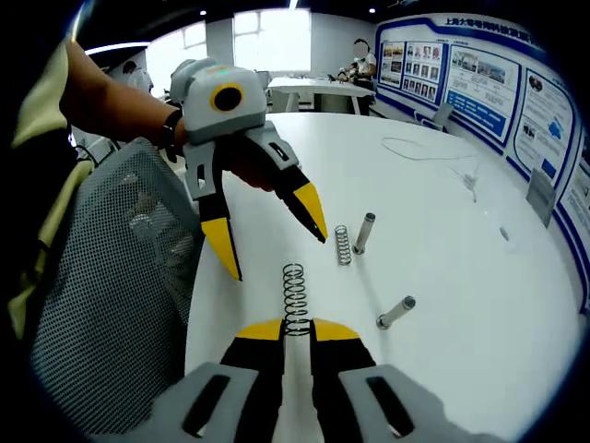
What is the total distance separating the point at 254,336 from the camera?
79 millimetres

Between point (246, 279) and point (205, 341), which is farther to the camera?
point (246, 279)

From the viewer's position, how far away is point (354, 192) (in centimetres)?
31.7

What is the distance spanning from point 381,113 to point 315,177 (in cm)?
431.8

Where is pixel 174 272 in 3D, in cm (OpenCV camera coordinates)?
(-15.6, 5.6, 20.6)

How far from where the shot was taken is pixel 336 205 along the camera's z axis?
0.293 metres

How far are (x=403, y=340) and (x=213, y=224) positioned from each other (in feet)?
0.684

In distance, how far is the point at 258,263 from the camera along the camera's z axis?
0.728ft

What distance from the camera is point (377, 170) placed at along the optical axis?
0.374m

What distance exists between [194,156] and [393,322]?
25.3cm

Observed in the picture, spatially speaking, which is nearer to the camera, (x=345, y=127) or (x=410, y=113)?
(x=345, y=127)

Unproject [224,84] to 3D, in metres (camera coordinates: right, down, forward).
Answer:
(-0.056, -0.110, 0.110)

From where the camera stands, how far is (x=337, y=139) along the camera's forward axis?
0.479 m

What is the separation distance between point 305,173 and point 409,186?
0.211m

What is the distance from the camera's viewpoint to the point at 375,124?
0.629 metres

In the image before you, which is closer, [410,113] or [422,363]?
[422,363]

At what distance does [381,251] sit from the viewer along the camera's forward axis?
0.767ft

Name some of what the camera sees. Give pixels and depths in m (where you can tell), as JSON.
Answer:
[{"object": "wire spring", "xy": [294, 293]}, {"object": "pin", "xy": [364, 233], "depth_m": 0.207}]
